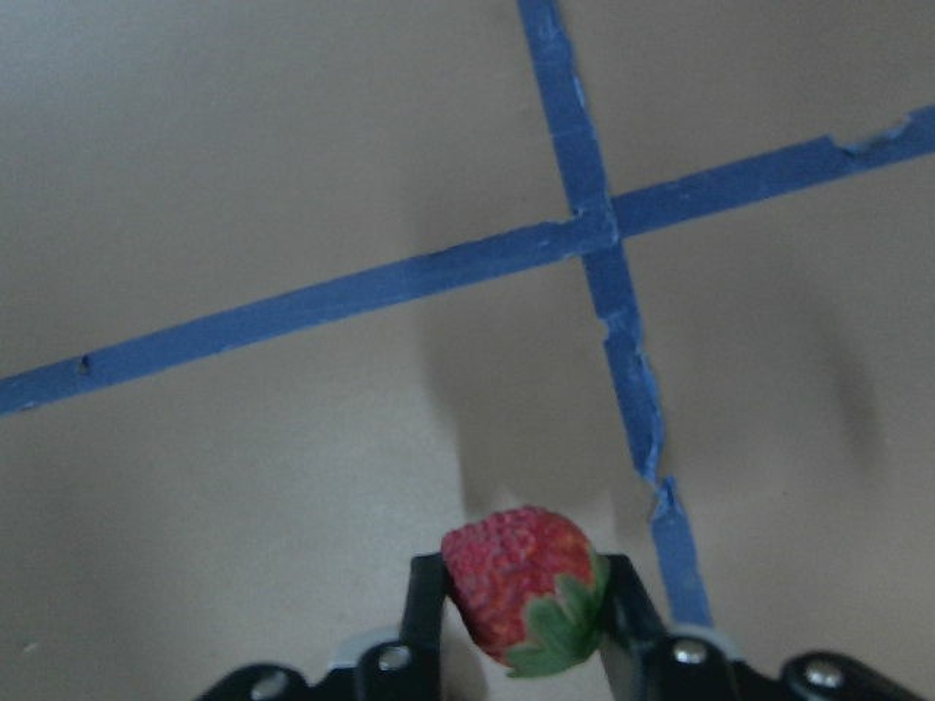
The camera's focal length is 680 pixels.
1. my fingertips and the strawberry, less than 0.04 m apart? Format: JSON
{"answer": true}
